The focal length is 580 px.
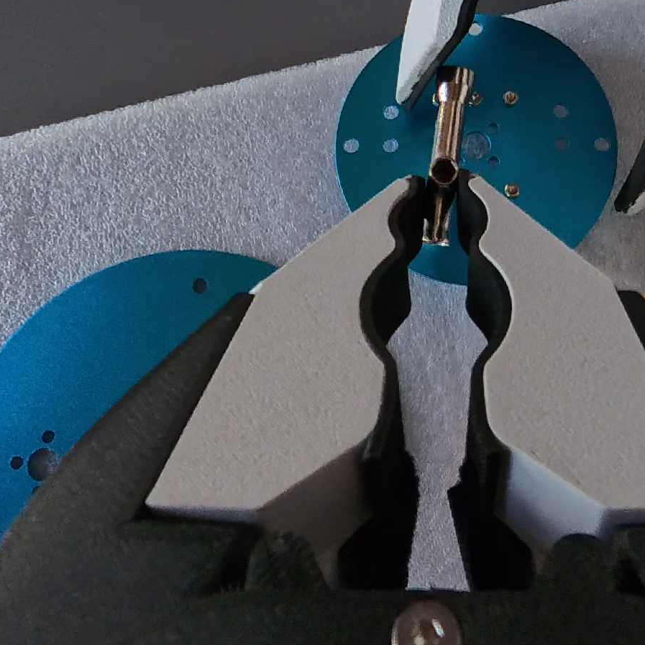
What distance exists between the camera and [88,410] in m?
0.182

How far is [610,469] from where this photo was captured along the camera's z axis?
6.5 centimetres

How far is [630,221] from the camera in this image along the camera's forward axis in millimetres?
157

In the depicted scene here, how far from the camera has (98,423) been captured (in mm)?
85

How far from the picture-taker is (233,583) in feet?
0.226
